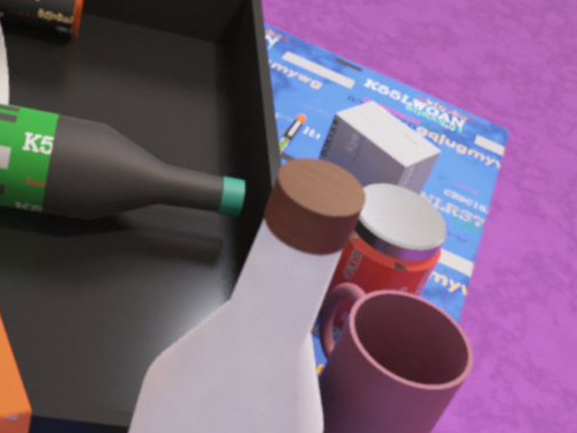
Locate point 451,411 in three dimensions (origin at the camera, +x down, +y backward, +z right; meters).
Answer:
(0.401, -1.780, 0.336)

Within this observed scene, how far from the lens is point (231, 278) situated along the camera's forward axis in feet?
2.243

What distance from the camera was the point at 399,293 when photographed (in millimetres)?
575

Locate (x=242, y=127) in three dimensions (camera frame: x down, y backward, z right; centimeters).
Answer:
(-8.6, -83.9, -4.4)

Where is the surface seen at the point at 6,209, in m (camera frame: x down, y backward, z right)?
(-0.005, -0.669, -0.219)

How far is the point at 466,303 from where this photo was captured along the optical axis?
2071 millimetres

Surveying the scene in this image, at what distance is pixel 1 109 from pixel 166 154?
181 millimetres

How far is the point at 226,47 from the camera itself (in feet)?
3.197

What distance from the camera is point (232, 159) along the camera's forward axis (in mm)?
810

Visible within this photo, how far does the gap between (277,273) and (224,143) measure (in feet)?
1.799

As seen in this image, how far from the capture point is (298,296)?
11.53 inches

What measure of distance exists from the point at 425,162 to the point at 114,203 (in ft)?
0.907

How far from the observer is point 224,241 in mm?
716

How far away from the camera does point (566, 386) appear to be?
6.383ft

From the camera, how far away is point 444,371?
1.893 feet
